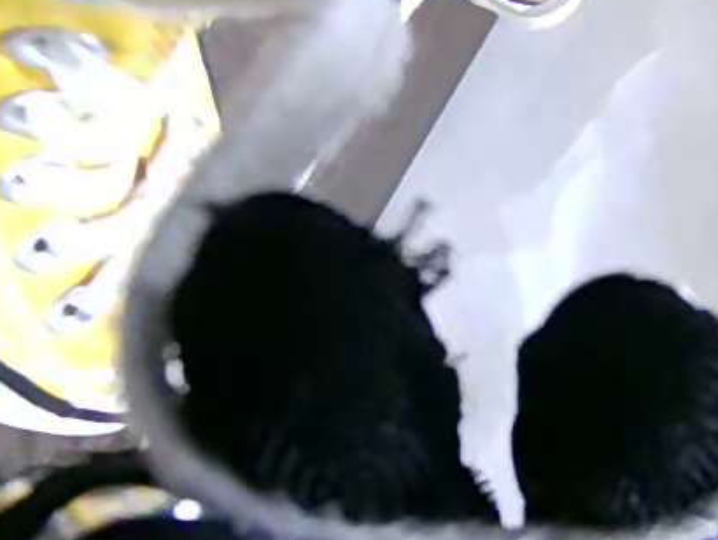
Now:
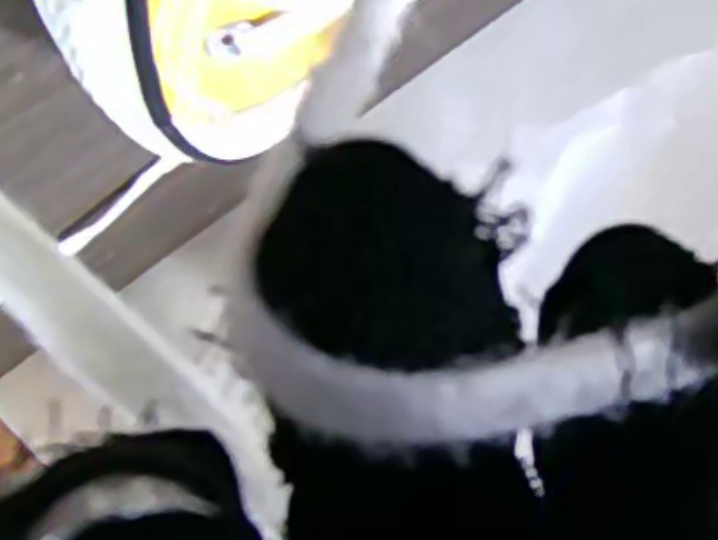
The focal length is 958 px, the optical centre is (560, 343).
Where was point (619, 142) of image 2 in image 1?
[607, 176]
